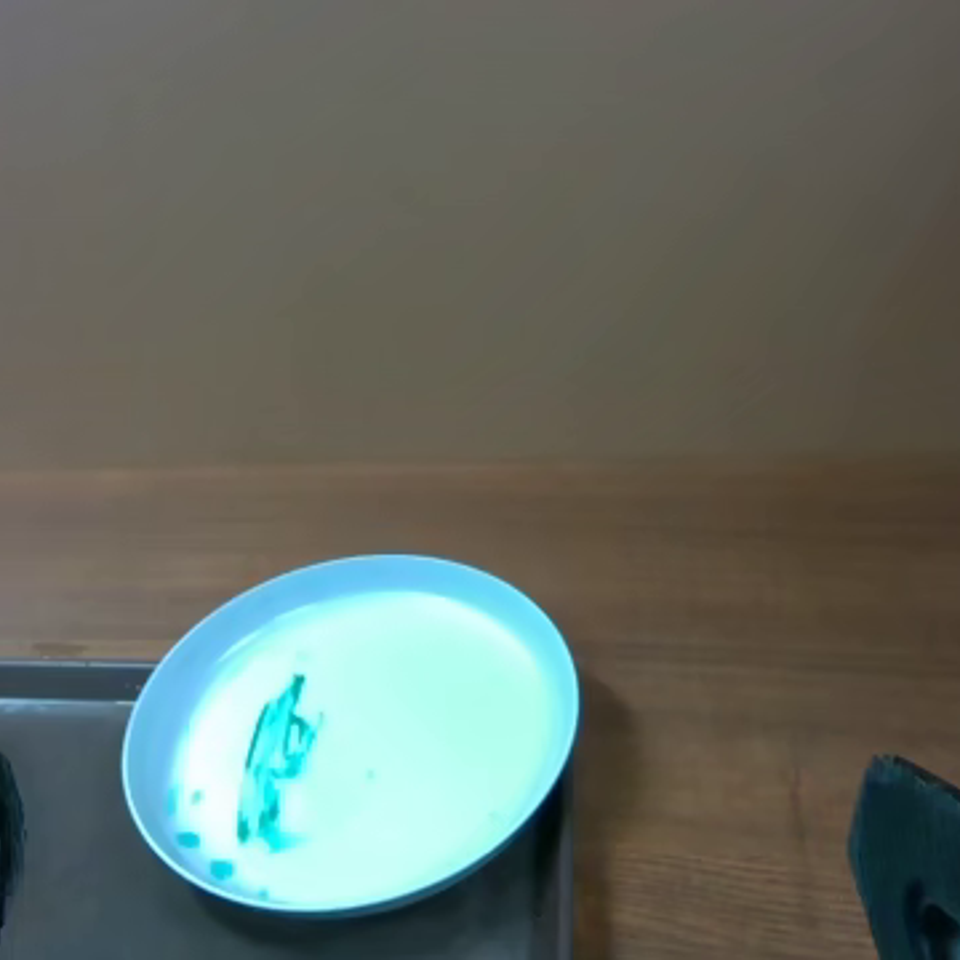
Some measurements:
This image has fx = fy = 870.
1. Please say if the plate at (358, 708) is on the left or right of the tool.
Left.
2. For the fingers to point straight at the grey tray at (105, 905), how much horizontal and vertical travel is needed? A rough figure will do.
Left 5 inches and down 8 inches.
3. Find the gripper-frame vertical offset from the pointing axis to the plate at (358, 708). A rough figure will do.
Down 7 inches.
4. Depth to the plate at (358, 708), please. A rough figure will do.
14 inches.
